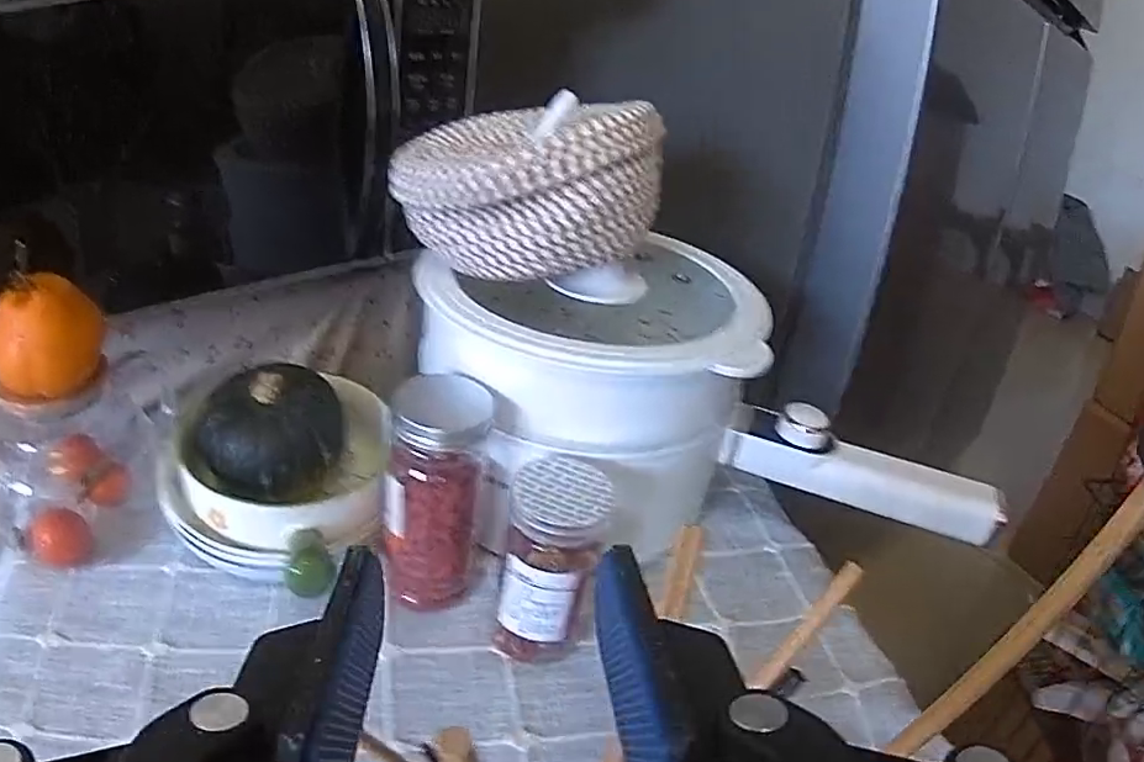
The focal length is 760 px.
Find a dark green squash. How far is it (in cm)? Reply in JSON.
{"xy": [264, 437], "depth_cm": 46.5}
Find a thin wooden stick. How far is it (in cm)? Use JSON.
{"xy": [1128, 514], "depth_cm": 12.6}
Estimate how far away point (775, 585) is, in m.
0.511
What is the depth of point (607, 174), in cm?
42.1
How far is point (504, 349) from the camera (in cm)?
43.0
